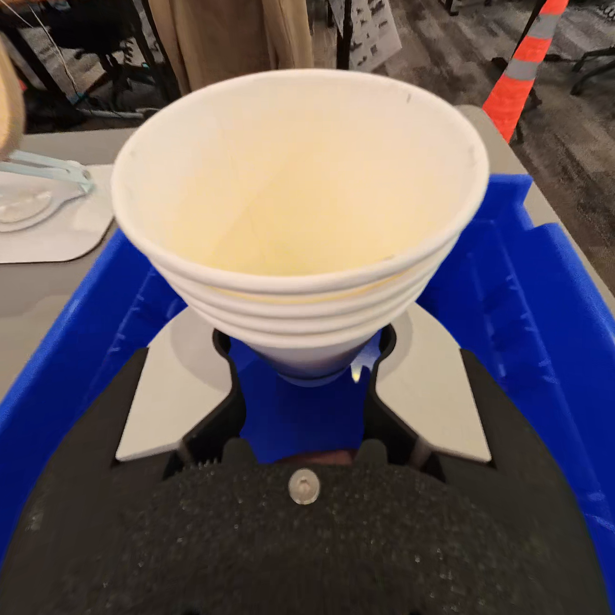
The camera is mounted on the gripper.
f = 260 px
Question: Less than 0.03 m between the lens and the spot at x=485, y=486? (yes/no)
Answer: No.

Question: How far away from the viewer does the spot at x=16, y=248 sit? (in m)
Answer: ~0.277 m.

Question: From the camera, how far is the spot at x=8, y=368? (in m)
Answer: ~0.211 m.

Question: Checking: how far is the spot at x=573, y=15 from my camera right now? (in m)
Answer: ~2.474 m.

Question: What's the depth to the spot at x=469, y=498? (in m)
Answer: ~0.051 m.

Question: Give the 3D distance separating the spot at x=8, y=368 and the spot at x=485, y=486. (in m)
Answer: ~0.323 m.

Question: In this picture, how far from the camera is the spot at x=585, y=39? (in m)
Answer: ~2.172 m.

